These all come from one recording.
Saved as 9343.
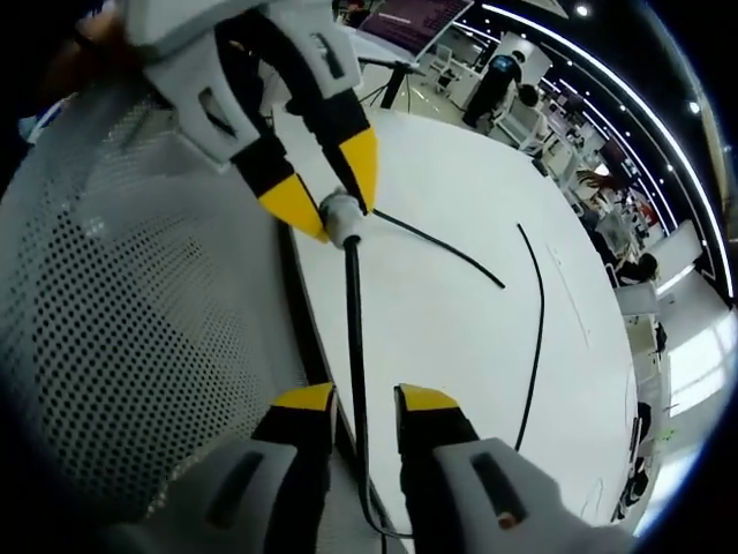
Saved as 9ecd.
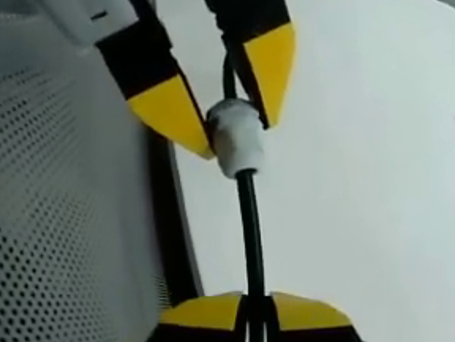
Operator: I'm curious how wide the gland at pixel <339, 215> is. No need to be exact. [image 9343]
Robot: 2 centimetres.
